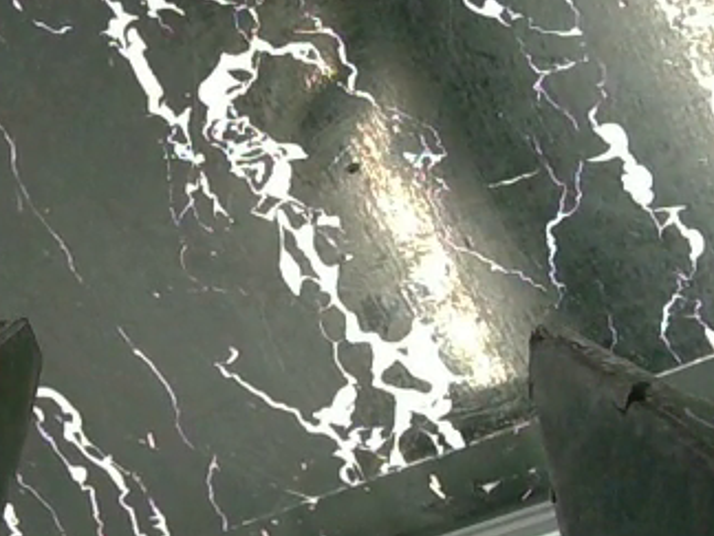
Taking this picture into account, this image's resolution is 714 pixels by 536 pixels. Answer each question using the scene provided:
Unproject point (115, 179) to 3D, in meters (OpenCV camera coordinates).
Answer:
(-0.085, -0.031, 0.296)

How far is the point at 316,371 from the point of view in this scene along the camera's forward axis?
0.310 meters

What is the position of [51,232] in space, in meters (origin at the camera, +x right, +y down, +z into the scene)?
(-0.112, -0.013, 0.306)

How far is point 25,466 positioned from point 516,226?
0.216m

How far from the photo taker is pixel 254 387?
1.034 feet

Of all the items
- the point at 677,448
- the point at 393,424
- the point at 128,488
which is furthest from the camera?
the point at 128,488

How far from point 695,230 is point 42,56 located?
0.222 metres

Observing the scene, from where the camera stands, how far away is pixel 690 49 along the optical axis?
0.850ft

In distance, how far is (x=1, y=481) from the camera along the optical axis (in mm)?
129

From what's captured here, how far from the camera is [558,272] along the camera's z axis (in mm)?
286

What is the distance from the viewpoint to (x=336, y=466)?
32.1cm

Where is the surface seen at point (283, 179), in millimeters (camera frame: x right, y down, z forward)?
(-25, -30, 288)

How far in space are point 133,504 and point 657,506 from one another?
0.908 feet

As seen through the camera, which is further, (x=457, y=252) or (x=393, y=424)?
(x=393, y=424)

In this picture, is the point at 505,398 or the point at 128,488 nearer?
the point at 505,398

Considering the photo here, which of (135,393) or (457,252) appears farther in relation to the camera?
(135,393)

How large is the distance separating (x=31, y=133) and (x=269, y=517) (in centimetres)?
17.0

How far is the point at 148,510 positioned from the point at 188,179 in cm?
13.7

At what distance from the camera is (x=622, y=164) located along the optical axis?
0.894ft

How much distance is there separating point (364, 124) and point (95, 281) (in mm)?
115

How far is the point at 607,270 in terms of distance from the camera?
0.932 ft

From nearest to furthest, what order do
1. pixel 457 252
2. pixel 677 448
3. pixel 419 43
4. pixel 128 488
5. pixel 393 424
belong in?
pixel 677 448, pixel 419 43, pixel 457 252, pixel 393 424, pixel 128 488

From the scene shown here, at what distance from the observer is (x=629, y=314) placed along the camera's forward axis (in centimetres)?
28.8
